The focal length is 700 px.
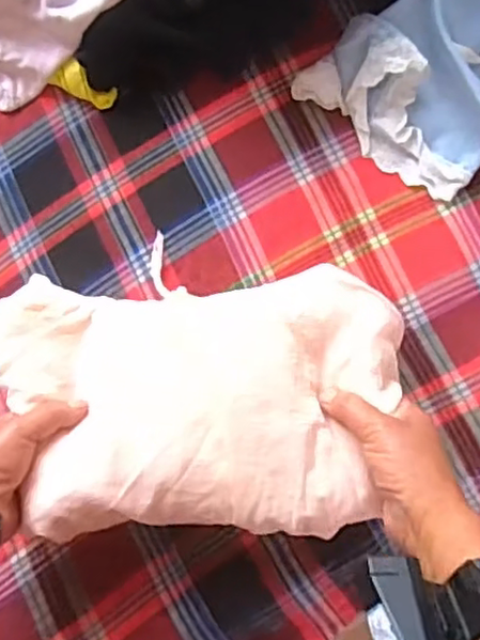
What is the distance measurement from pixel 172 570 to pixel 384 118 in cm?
39.3

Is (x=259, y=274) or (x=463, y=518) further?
(x=259, y=274)

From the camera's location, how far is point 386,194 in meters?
0.577

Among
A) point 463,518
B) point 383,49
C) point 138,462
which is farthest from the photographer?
point 383,49

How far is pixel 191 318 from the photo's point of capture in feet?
1.759

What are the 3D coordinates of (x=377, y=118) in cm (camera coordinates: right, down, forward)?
(11.3, -16.7, 57.3)

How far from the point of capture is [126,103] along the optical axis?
57.1 cm

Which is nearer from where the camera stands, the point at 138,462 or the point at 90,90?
the point at 138,462

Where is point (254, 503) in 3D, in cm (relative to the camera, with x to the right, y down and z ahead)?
(0.9, 12.4, 49.9)

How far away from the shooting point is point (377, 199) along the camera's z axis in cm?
57.6

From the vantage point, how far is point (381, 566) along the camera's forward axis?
42.4 centimetres

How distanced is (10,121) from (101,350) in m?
0.217

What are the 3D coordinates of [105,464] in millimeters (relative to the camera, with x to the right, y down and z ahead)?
(-94, 99, 491)

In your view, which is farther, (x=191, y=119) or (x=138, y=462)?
(x=191, y=119)

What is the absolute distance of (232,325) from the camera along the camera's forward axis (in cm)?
52.9

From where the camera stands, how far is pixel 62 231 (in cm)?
56.7

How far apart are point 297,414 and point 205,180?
20.3cm

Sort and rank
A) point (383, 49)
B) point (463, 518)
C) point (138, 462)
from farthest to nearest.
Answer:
point (383, 49) → point (138, 462) → point (463, 518)

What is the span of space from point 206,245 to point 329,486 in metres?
0.205

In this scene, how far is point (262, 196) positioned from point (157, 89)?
127 mm

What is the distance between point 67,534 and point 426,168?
39.3cm

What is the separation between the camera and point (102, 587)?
57.8 cm

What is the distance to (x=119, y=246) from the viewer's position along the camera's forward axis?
56.7 centimetres
